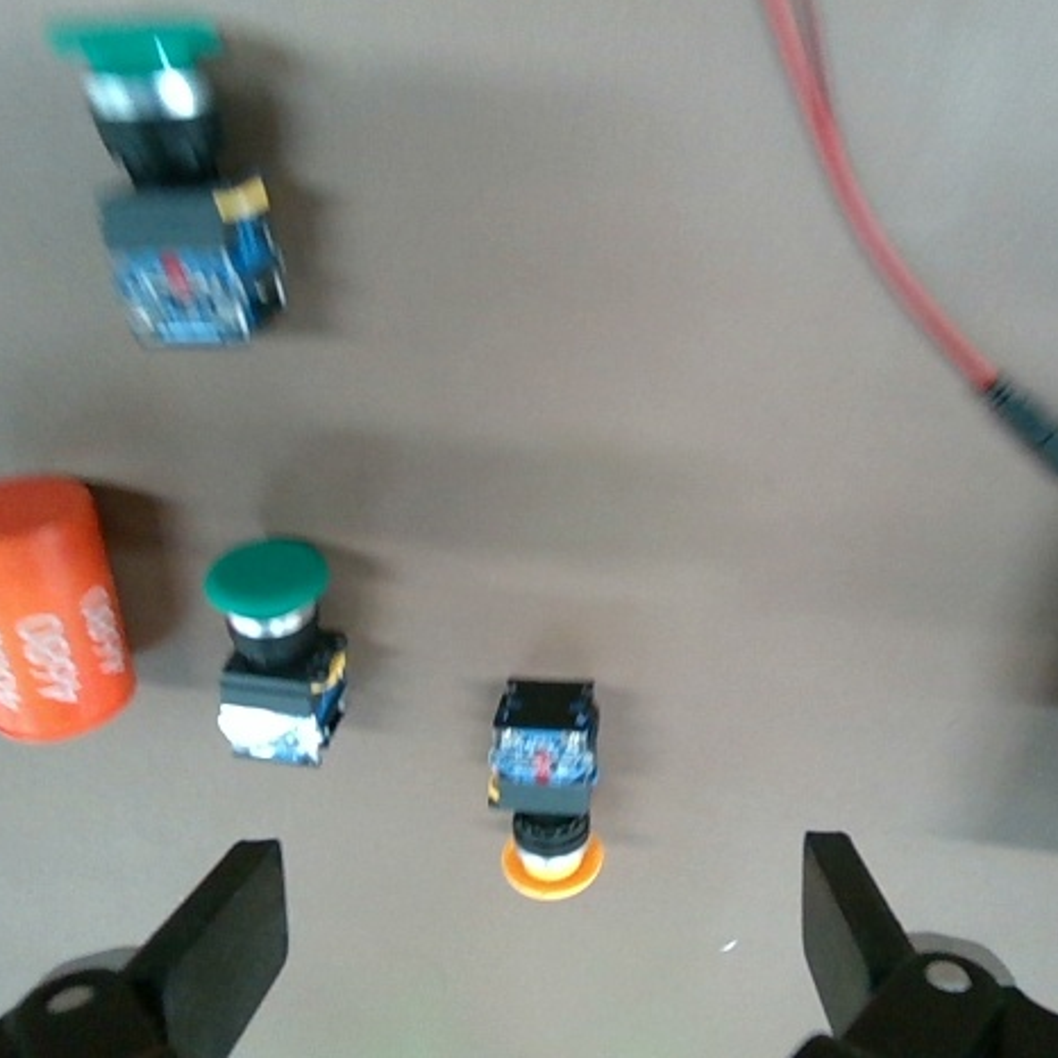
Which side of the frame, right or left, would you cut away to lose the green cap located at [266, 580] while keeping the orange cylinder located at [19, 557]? right
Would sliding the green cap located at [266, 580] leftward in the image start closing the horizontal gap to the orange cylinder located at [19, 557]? yes
